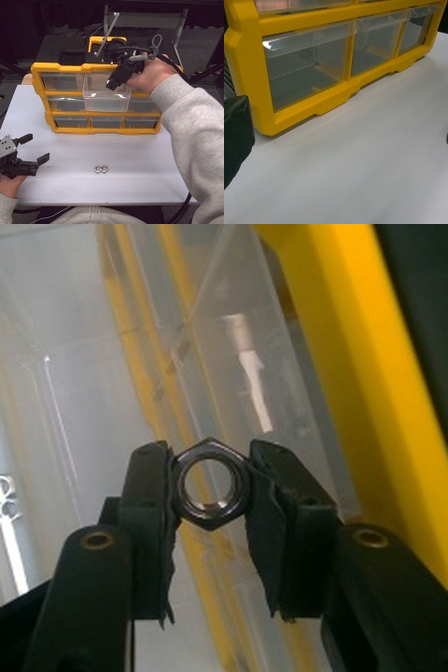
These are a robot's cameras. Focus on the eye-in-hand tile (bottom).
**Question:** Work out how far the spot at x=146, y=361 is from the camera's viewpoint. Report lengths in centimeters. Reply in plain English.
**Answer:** 35.7 centimeters.

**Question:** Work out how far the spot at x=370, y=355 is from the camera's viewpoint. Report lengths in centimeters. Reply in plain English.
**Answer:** About 8.2 centimeters.

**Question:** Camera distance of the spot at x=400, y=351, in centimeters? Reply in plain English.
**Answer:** Around 8.2 centimeters.

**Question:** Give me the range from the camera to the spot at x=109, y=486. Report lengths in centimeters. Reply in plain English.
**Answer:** Roughly 36.6 centimeters.

